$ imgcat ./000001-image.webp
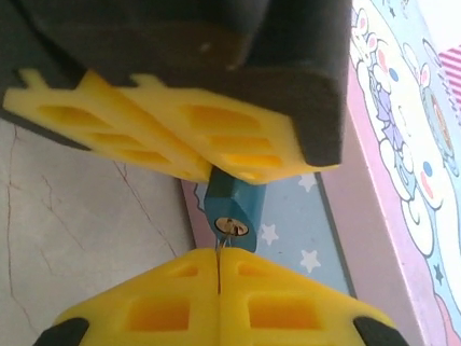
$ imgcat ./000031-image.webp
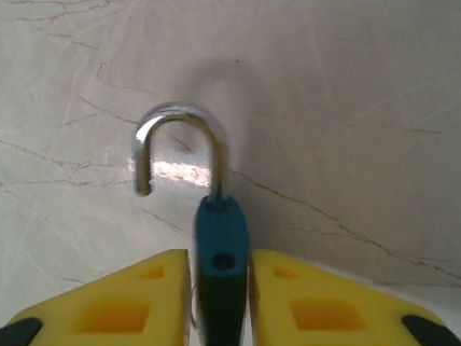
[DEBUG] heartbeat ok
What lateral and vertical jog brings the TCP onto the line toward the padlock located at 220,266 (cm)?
right: 0.0 centimetres and up: 0.8 centimetres

